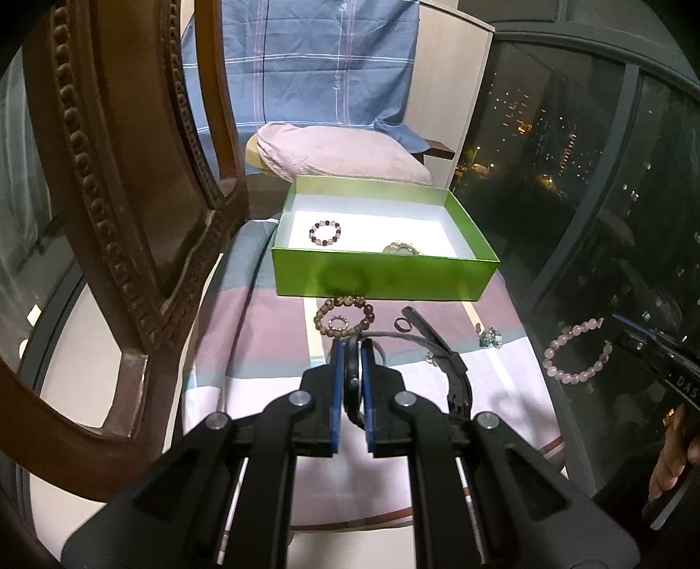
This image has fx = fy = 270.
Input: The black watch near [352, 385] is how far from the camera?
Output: 10.0 centimeters.
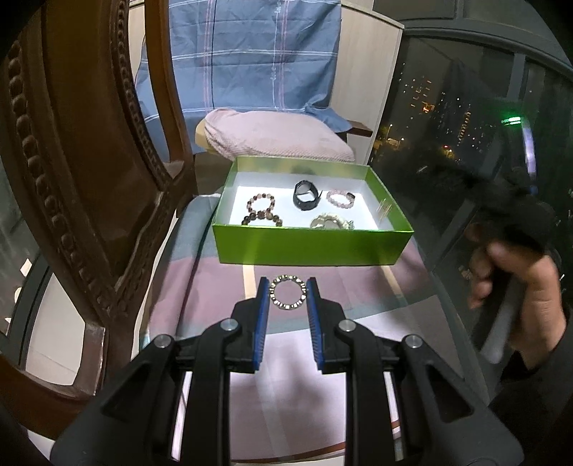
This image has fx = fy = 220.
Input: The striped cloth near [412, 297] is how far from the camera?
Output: 27.5 centimeters.
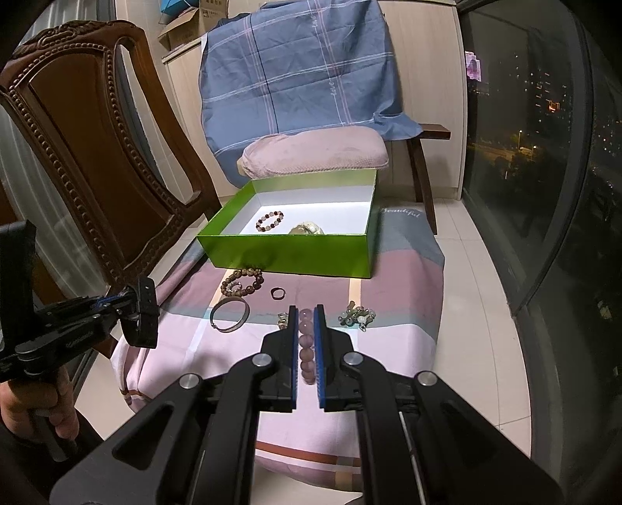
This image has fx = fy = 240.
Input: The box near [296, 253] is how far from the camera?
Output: 31.5 centimeters.
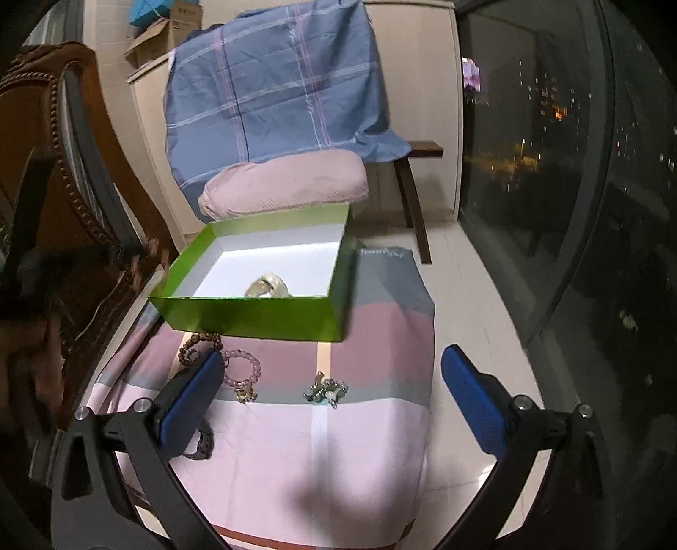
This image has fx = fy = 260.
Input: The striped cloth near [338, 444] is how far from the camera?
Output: 19.7 centimeters.
